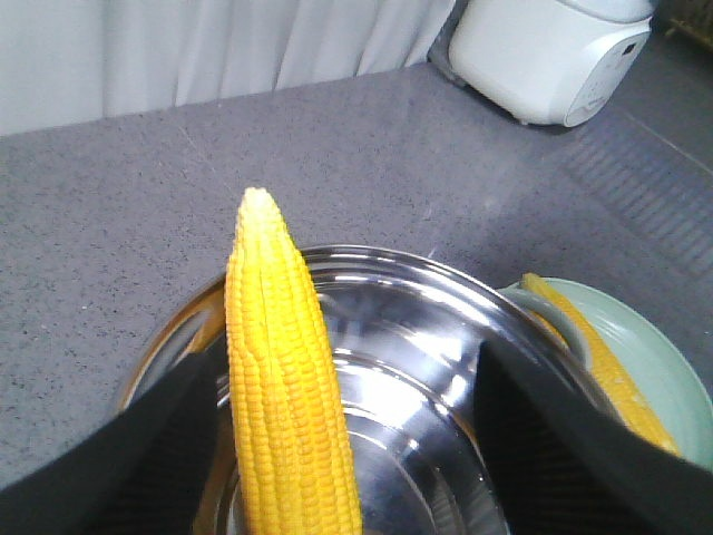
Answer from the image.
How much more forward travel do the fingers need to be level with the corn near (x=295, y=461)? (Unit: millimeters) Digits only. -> 81
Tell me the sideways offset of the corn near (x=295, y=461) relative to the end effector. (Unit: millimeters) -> left by 19
